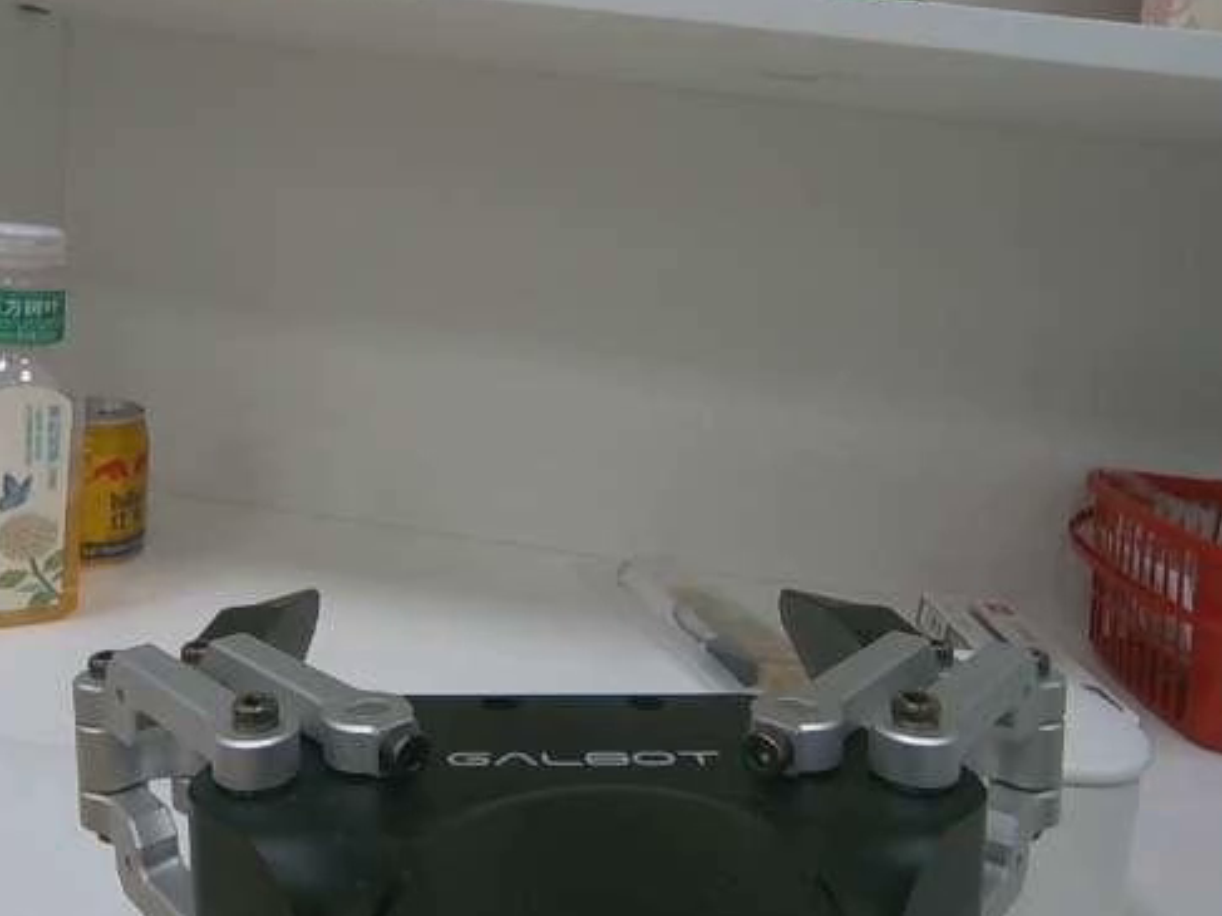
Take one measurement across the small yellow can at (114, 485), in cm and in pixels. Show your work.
True span ≈ 9.6 cm
Edges: (114, 400), (114, 558)
Apparent span = 558 - 400 = 158 px
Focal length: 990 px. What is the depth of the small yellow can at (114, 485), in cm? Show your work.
Distance = focal length · true span / apparent span = 990 · 9.6 / 158 = 60.2 cm
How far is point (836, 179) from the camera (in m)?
0.641
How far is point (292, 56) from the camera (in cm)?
66.1
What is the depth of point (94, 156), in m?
0.689
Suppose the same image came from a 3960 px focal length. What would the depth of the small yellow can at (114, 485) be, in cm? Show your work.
Distance = focal length · true span / apparent span = 3960 · 9.6 / 158 = 240.6 cm
